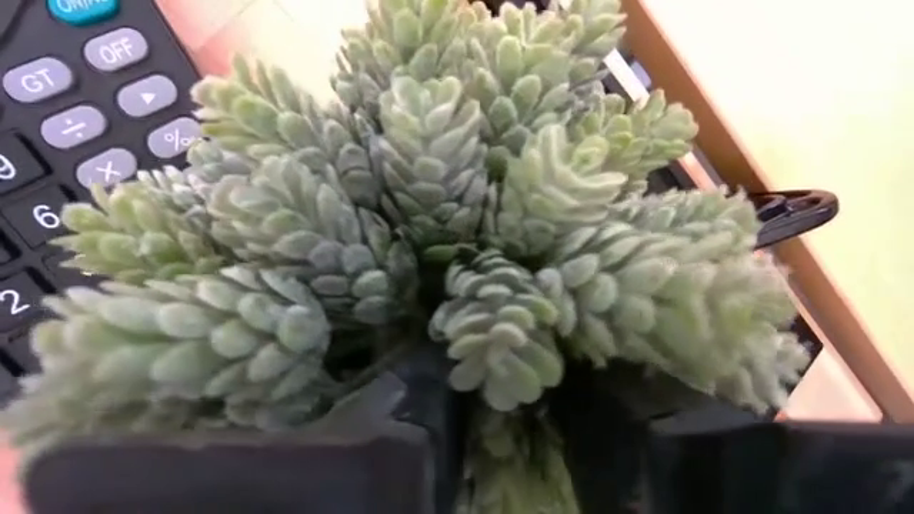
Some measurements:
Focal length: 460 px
The small succulent plant on the left side of the tool? Write 1 for yes and 0 for no.

1

